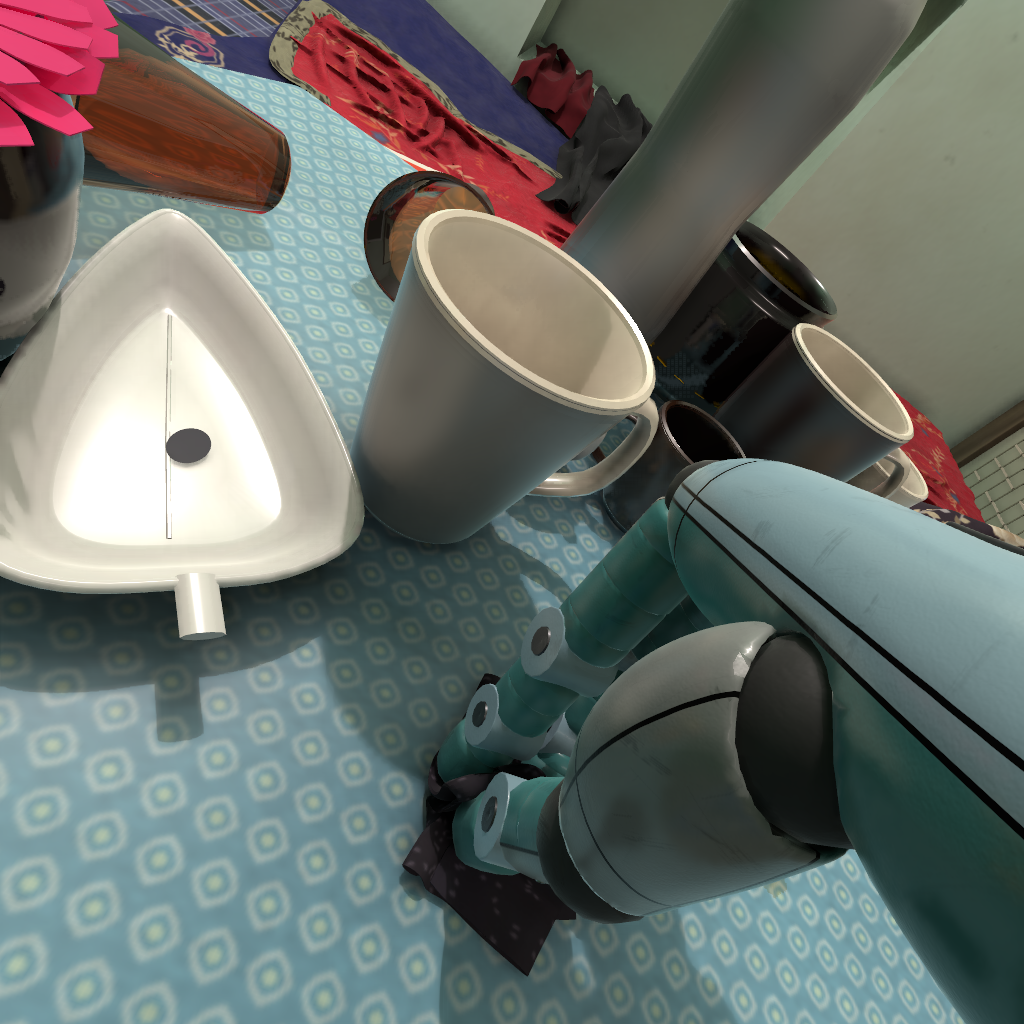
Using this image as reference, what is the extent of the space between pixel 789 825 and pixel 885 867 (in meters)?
0.017

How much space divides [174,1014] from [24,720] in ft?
0.235

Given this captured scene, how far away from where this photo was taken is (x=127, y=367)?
220 mm

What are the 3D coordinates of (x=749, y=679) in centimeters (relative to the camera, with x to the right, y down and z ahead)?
(3.1, 2.2, 8.6)

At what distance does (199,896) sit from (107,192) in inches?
10.42

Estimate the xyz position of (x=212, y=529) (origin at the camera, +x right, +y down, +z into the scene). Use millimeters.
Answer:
(-91, 5, 201)

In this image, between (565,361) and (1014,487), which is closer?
(565,361)

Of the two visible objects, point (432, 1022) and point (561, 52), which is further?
point (561, 52)

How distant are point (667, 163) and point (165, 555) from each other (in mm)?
265

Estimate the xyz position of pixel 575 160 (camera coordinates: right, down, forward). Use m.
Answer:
(0.119, -0.660, 1.242)

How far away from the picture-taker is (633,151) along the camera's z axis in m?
1.399

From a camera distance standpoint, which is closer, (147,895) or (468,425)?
(147,895)

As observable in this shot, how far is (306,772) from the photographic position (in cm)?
17.7

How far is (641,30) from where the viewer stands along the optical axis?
59.28 inches

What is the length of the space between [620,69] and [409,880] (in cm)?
181.8

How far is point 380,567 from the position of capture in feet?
0.755

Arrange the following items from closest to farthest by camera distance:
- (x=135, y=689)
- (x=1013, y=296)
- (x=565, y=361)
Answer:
(x=135, y=689) → (x=565, y=361) → (x=1013, y=296)

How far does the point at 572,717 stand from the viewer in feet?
0.631

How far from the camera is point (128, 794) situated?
0.154 m

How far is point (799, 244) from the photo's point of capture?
1.469 m

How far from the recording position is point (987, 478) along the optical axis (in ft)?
5.177

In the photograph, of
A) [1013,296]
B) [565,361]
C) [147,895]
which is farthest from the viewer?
[1013,296]

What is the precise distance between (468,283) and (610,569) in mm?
125
